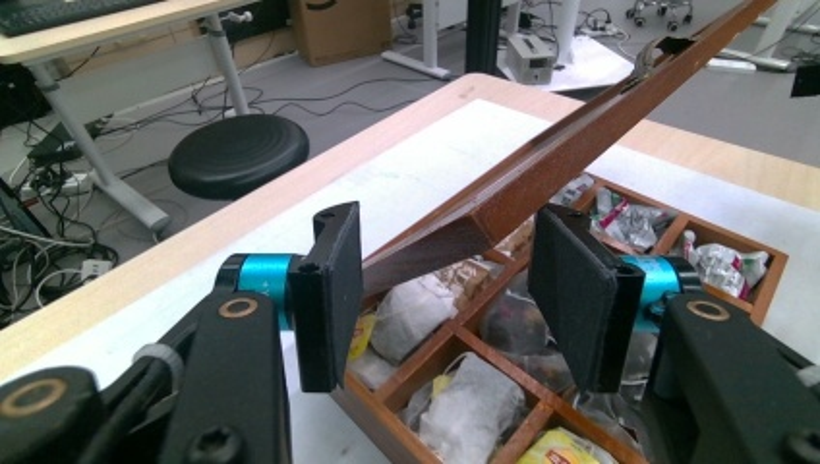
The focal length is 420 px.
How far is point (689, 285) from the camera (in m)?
0.078
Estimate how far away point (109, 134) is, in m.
1.965
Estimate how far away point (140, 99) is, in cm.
154.9
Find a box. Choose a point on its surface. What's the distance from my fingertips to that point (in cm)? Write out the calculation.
Where the fingertips would meet: pixel (448, 255), depth ≈ 11.2 cm
Box: pixel (339, 26), depth ≈ 235.1 cm
Forward = object depth − fingertip depth = 235.1 − 11.2 = 223.9 cm
Right of the fingertips ≈ -39.9 cm
Down from the fingertips ≈ -115.8 cm
Total distance = √(forward² + right² + down²) = √(223.9² + (-39.9)² + (-115.8)²) = 255.2 cm
